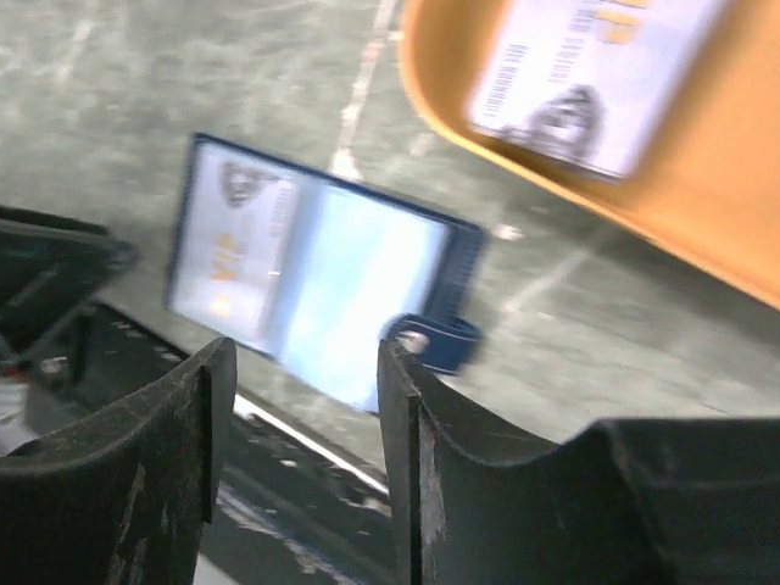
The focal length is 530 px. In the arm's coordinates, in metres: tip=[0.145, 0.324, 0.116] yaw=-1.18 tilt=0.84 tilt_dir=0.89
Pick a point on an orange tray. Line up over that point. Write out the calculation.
Orange tray: at (724, 198)
Spot straight below the gripper: (417, 301)
Offset right in the image ≈ 0.108 m
Offset up in the image ≈ 0.043 m
Image right, in the arm's axes = (cos(yaw), sin(yaw)) = (cos(-1.18), sin(-1.18)) = (0.381, -0.925)
Image up, in the arm's axes = (-sin(yaw), cos(yaw)) = (0.925, 0.381)
Move = offset right × image right + offset up × image up = 0.108 × (0.381, -0.925) + 0.043 × (0.925, 0.381) = (0.081, -0.084) m
Goal = tip + move = (0.145, 0.324) + (0.081, -0.084) = (0.226, 0.240) m
Length of the move = √(0.081² + (-0.084)²) = 0.117 m
Lined up already (within 0.02 m)? 0.117 ≥ 0.02, so no
